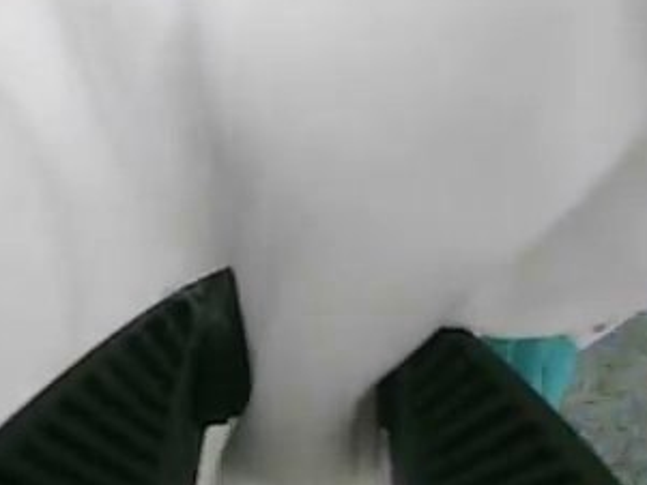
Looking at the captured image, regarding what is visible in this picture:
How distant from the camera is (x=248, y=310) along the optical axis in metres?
0.130

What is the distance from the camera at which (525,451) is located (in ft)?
0.326

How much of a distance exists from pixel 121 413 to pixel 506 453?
0.040m

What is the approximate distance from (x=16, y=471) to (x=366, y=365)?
1.82 inches

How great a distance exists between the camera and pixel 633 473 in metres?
0.255

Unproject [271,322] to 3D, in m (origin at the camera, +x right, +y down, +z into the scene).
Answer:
(-0.007, 0.010, 0.128)

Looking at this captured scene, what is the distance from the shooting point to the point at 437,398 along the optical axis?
0.108 m

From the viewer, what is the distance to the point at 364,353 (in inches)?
4.92

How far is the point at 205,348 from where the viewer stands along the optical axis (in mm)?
118

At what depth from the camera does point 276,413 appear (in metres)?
0.129

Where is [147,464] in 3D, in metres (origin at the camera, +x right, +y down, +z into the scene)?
(-0.017, 0.022, 0.099)

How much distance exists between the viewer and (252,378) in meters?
0.128

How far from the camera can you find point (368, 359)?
125mm

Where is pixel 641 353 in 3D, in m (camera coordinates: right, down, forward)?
(0.079, 0.027, 0.244)
